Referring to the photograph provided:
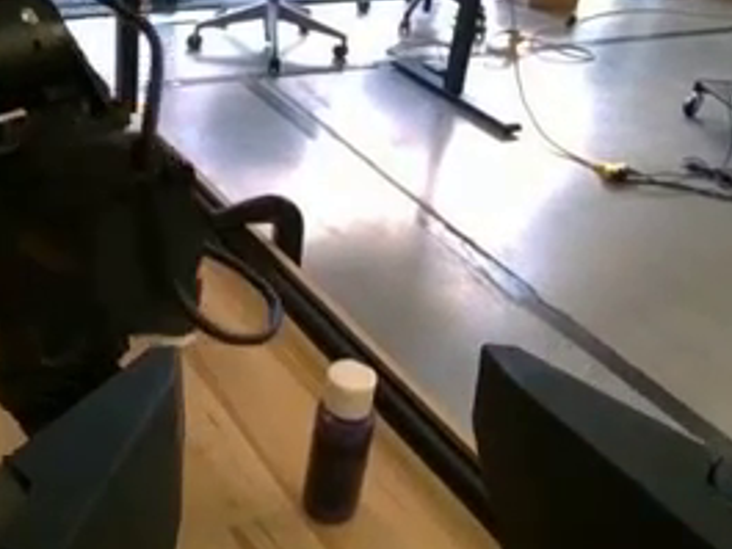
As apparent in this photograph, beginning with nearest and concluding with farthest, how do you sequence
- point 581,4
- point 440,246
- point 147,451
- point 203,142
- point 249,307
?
point 147,451 → point 249,307 → point 440,246 → point 203,142 → point 581,4

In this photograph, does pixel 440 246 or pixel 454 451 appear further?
pixel 440 246

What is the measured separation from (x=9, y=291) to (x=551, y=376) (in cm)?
35.0

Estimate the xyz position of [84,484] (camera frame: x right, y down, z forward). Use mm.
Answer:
(-22, 16, 68)

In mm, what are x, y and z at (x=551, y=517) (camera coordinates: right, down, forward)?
(17, 23, 87)

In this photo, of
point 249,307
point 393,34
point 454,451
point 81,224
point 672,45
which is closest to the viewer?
point 81,224

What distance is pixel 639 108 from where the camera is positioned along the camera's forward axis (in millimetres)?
3806

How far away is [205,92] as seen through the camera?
3.350 meters

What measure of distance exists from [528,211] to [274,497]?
2.432m

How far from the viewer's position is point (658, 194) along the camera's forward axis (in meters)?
3.129

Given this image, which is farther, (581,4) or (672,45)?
(581,4)

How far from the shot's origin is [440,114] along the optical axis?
11.383ft

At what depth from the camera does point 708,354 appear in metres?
2.337

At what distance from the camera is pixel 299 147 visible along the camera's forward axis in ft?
10.017

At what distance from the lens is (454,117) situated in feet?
11.348

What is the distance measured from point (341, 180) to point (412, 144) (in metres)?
0.444

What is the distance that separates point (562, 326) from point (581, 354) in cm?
10.8

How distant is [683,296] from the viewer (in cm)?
257.4

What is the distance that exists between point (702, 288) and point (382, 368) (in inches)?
85.90

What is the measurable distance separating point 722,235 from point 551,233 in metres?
0.572

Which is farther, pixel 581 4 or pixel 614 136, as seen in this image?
pixel 581 4

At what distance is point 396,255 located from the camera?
2.530 metres

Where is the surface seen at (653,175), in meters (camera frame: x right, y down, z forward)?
(0.988, -0.353, 3.239)
